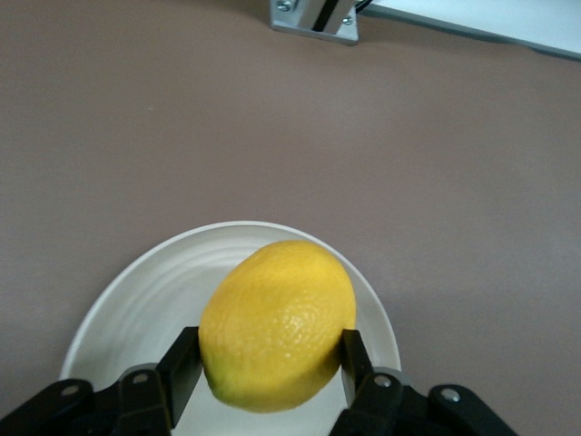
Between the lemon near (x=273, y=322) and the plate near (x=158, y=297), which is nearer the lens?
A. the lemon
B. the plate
A.
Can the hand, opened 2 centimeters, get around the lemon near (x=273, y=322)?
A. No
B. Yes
A.
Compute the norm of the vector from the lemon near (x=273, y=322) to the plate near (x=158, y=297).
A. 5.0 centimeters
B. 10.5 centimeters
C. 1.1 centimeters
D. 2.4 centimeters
B.
